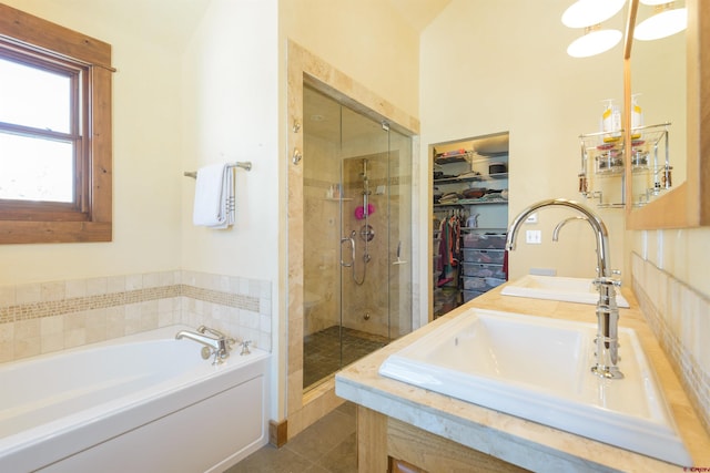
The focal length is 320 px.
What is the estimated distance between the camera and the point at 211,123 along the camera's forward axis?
86.7 inches

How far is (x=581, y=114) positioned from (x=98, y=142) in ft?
10.9

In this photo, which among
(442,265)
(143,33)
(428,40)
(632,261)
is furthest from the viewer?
(442,265)

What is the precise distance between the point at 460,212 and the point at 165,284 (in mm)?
3540

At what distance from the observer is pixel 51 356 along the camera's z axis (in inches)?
71.6

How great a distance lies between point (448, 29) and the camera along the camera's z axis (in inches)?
119

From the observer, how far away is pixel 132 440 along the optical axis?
4.34 ft

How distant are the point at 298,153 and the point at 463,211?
10.1 feet

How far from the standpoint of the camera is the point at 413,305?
10.6 feet

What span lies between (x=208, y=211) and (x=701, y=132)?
83.2 inches

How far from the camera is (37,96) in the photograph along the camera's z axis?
1875 millimetres

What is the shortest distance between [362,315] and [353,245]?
27.8 inches

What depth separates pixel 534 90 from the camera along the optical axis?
2584 mm

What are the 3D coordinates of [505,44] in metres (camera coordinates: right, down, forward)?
(1.26, -1.61, 2.72)

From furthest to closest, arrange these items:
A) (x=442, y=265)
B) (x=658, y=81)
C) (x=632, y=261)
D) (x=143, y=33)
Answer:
(x=442, y=265) → (x=143, y=33) → (x=632, y=261) → (x=658, y=81)

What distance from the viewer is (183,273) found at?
7.97ft

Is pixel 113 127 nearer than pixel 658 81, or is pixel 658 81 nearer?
pixel 658 81

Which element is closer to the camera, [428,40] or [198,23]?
[198,23]

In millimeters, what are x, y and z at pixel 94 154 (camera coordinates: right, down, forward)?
(-1613, -509, 2004)

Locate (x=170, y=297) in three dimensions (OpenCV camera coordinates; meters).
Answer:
(-1.37, 0.45, 2.39)

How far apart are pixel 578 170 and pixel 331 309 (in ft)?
7.22

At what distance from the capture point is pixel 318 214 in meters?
2.53

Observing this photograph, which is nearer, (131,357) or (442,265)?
(131,357)
